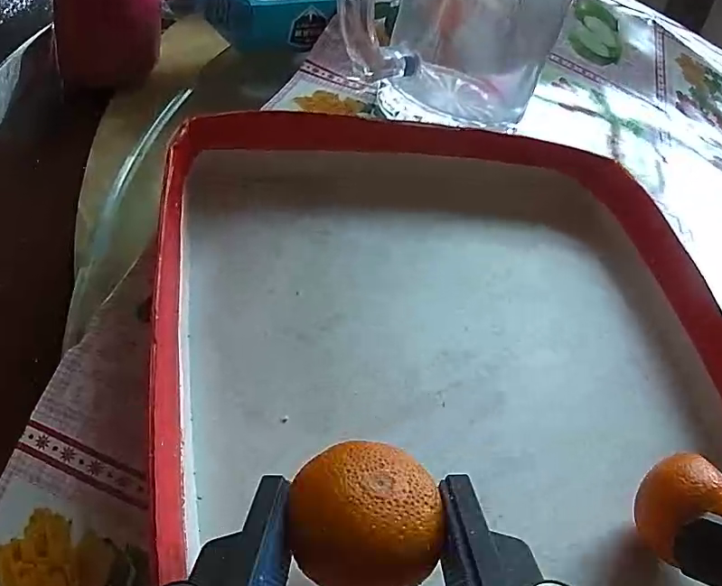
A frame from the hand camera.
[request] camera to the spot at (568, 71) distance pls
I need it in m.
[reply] 0.362 metres
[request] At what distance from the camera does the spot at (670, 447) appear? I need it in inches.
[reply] 7.0 inches
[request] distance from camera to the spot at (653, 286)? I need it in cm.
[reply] 22.6 centimetres
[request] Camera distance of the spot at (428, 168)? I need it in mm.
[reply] 233 millimetres
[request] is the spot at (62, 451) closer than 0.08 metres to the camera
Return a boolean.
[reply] false
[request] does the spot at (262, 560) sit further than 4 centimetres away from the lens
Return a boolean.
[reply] true
